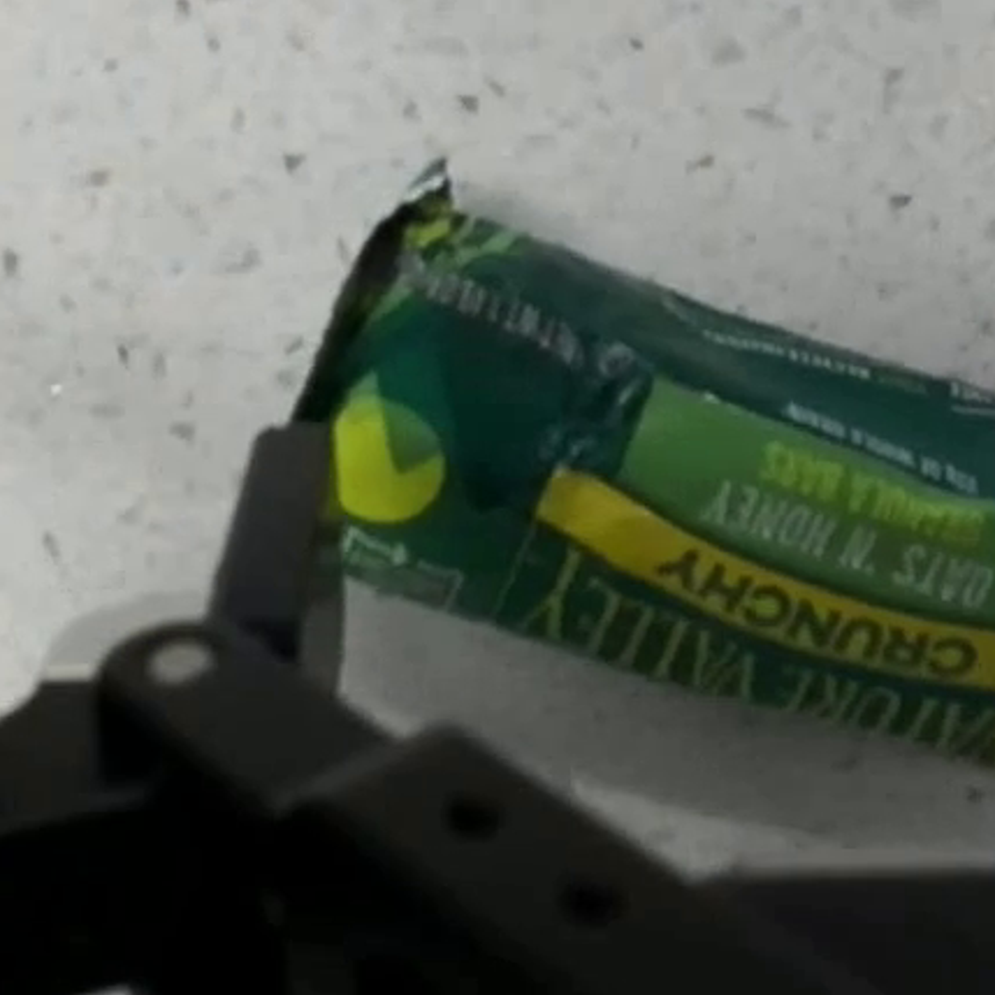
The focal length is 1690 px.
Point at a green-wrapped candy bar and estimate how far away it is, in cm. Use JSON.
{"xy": [785, 523], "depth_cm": 18.0}
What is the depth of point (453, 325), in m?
0.176
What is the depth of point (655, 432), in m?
0.178
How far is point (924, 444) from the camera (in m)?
0.184
